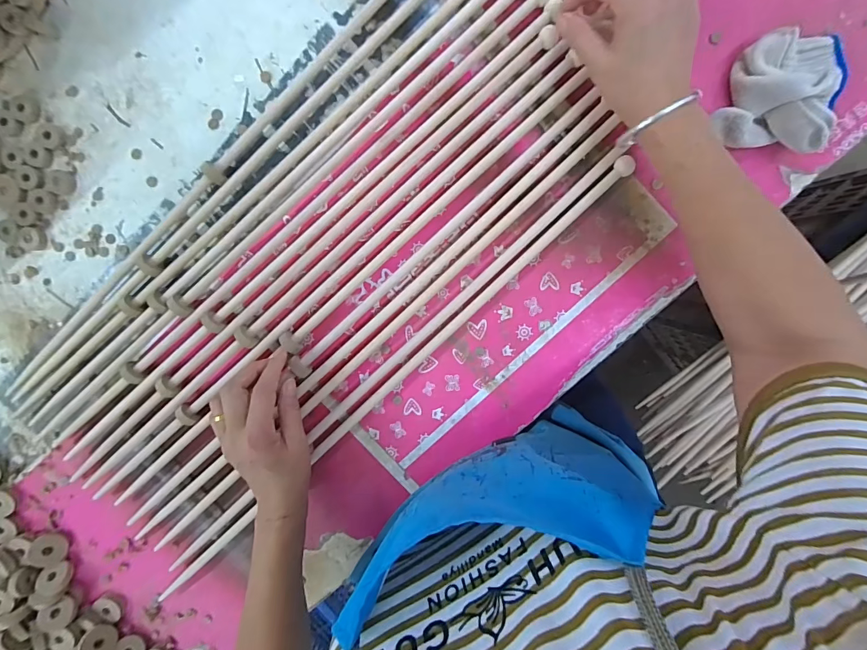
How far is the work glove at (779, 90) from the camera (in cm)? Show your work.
Edges: (712, 115), (836, 115)
Actual size ≈ 11.2 cm
Size in the image = 836 − 712 = 124 px
Focal length ≈ 400 px
Depth = focal length × actual size ÷ size in the image = 400 × 11.2 ÷ 124 = 36.1 cm
